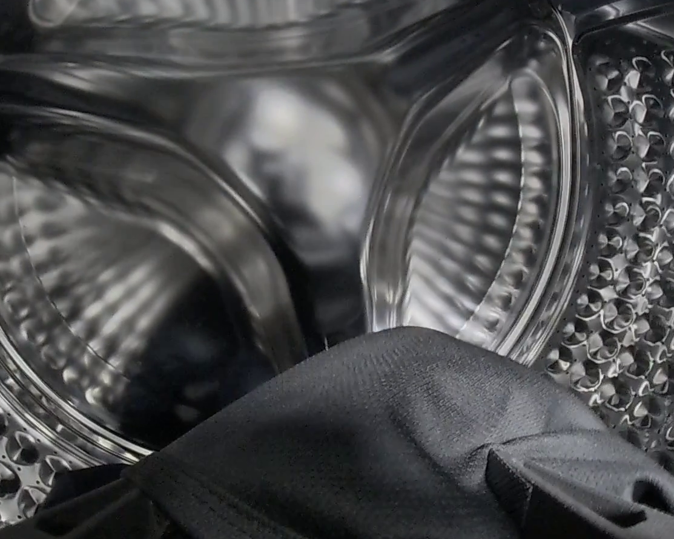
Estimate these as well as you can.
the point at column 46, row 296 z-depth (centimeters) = 15
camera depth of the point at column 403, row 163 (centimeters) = 19
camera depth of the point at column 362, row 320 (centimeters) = 17
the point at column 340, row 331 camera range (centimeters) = 17
